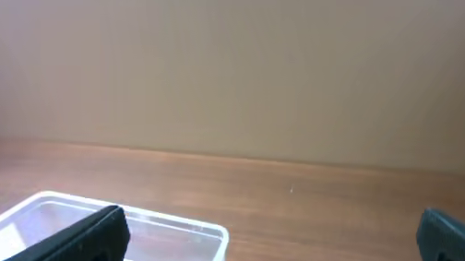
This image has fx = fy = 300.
offset from gripper axis to the container at x=177, y=246	Left: 5.3 inches, down: 10.6 inches
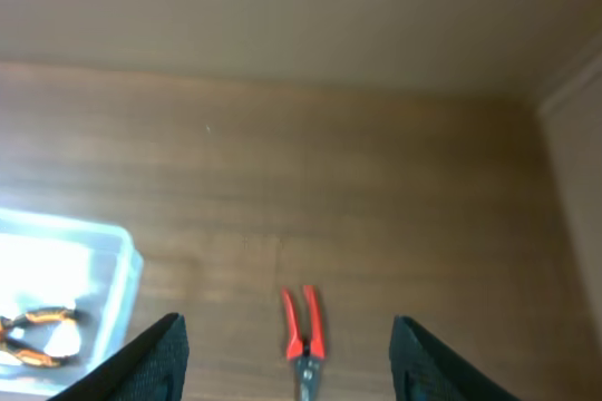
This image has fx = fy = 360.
offset from gripper axis to the pliers at x=307, y=349	Right: 0.8 inches, down: 12.4 inches
